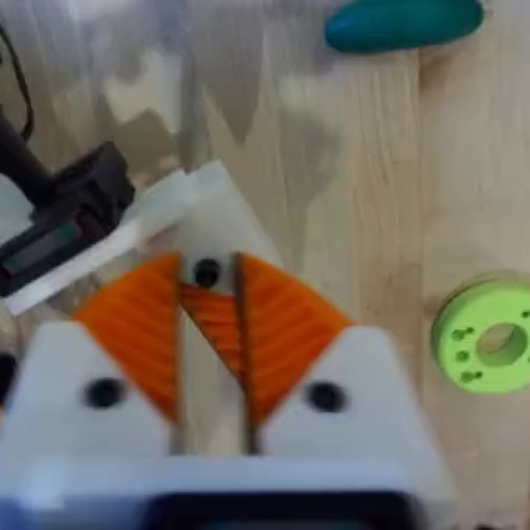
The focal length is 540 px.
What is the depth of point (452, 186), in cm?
36.7
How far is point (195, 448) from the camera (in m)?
0.457
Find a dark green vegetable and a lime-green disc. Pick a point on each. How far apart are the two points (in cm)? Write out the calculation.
Dark green vegetable: at (376, 27), depth ~ 30.2 cm
Lime-green disc: at (490, 365), depth ~ 40.1 cm
Offset across the image ~ 24.0 cm
Depth offset = 40.1 - 30.2 = 9.9 cm
Total distance = sqrt(offset across the image**2 + depth offset**2) = sqrt(24.0**2 + 9.9**2) = 26.0 cm
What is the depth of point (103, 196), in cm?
17.7
